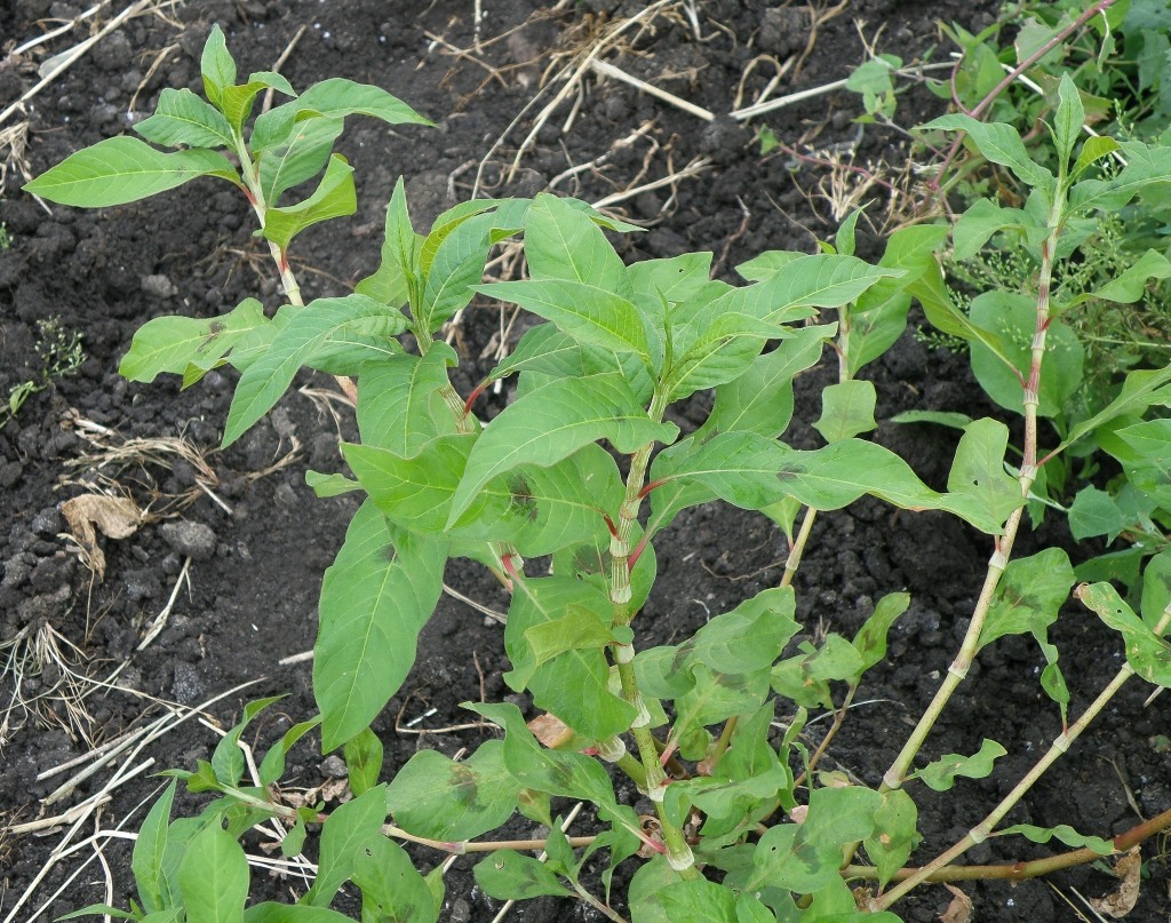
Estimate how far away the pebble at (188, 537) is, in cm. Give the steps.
Opposite edges: (159, 528), (216, 547)
Physical span ≈ 15.8 cm
Span in the image = sqrt((216 - 159)^2 + (547 - 528)^2) = 60 px
Focal length ≈ 1130 px
Distance from the camera = focal length * physical span / span in the image = 1130 * 15.8 / 60 = 297.6 cm
